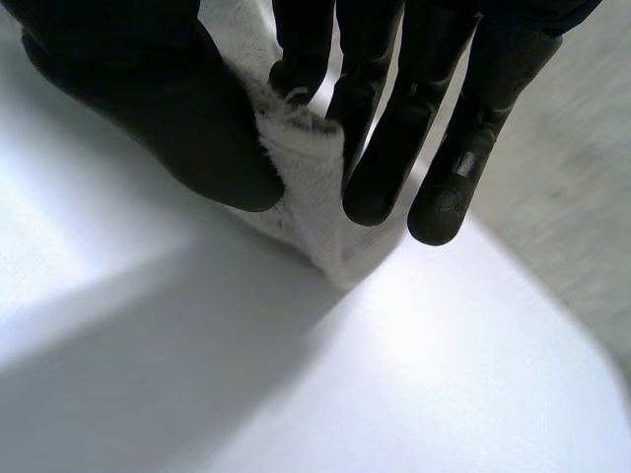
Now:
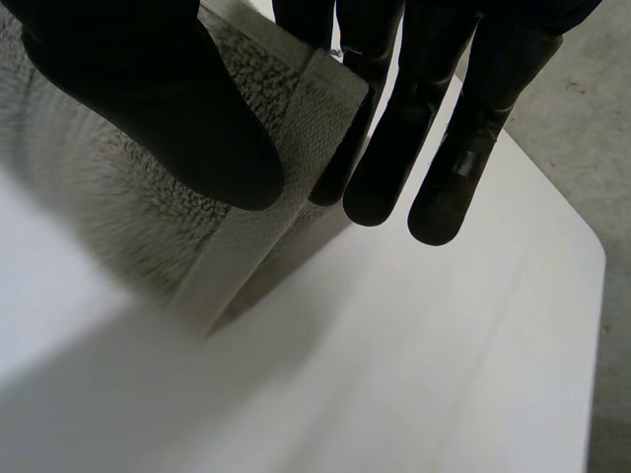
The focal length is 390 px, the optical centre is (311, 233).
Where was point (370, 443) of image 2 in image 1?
out of view
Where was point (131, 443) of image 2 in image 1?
out of view
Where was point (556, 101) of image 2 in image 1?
[527, 219]
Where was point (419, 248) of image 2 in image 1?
[440, 445]
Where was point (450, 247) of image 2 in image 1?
[470, 429]
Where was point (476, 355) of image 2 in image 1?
out of view
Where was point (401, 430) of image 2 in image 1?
out of view
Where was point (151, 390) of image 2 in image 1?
out of view
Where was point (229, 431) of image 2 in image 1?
out of view
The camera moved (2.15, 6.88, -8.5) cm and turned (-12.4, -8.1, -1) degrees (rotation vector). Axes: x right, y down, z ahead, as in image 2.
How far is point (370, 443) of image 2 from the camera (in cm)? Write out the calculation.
In image 1: out of view, so can't triangulate
Depth by eye ≈ 22.5 cm
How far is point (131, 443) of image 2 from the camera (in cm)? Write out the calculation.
In image 1: out of view, so can't triangulate
Depth by eye ≈ 16.1 cm
